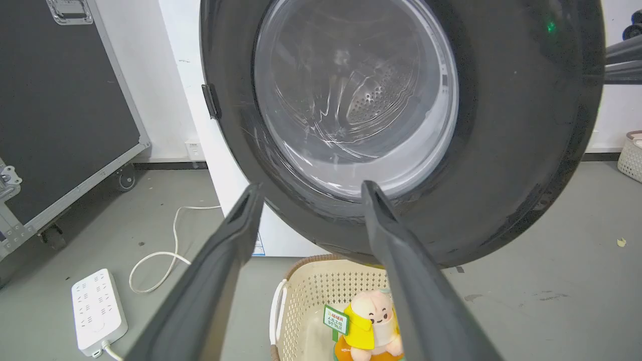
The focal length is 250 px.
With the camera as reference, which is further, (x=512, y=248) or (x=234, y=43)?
(x=512, y=248)

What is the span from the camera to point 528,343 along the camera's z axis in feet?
1.552

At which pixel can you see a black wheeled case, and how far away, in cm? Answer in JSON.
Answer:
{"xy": [59, 100], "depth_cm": 76.5}

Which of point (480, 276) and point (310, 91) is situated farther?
point (480, 276)

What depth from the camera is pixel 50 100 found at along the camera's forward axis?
2.413 ft

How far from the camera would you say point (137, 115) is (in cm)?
108.3

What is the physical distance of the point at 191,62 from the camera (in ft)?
1.381

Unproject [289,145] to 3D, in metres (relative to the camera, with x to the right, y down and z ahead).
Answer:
(-0.058, -0.059, 0.499)

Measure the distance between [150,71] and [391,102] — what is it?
1021 mm

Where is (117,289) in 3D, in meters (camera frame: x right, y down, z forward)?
(-0.547, 0.315, 0.652)

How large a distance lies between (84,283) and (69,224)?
0.429 metres

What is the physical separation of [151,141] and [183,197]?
0.374 metres

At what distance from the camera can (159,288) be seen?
0.652 meters

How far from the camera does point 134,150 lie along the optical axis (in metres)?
1.066

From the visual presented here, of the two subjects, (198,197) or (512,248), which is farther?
(198,197)

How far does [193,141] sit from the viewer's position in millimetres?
1105

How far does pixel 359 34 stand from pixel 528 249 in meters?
0.740

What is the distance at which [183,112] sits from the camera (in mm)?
1070
